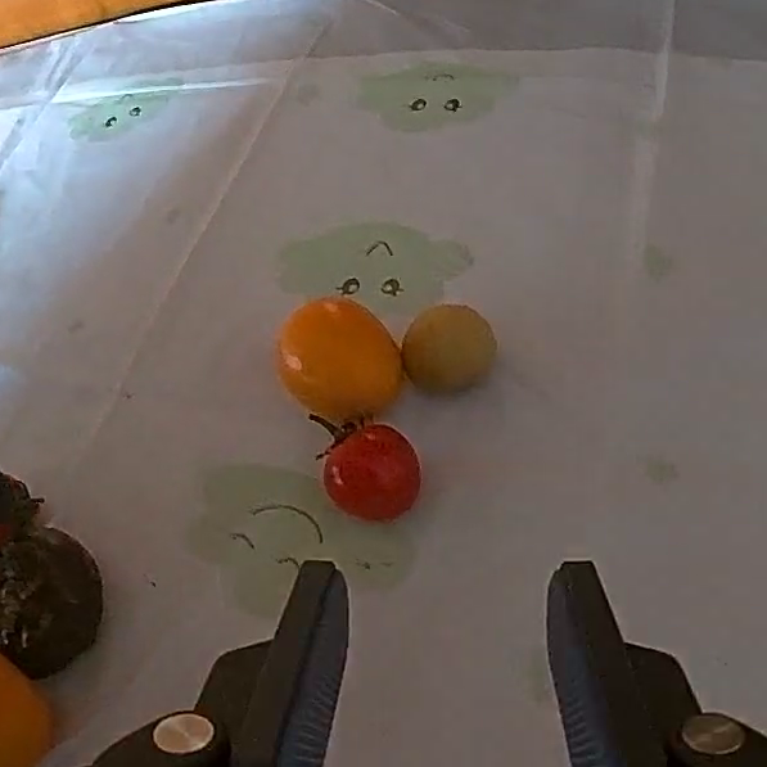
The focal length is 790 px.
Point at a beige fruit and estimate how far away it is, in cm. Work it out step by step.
Pixel: (451, 348)
Edges: (402, 348), (496, 348)
Apparent size = 496 - 402 = 94 px
Physical size: about 2.7 cm
Distance from the camera = focal length * physical size / apparent size = 790 * 2.7 / 94 = 22.7 cm
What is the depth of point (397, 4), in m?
0.355
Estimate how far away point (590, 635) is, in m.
0.097
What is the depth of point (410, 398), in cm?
23.5
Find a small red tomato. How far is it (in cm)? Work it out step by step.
Pixel: (373, 464)
Edges: (323, 473), (420, 473)
Apparent size = 420 - 323 = 97 px
Physical size: about 2.6 cm
Distance from the camera = focal length * physical size / apparent size = 790 * 2.6 / 97 = 21.2 cm
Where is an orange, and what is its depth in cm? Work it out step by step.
Pixel: (337, 360)
Edges: (291, 314), (384, 407)
Apparent size = sqrt((384 - 291)^2 + (407 - 314)^2) = 132 px
Physical size: about 3.8 cm
Distance from the camera = focal length * physical size / apparent size = 790 * 3.8 / 132 = 22.7 cm
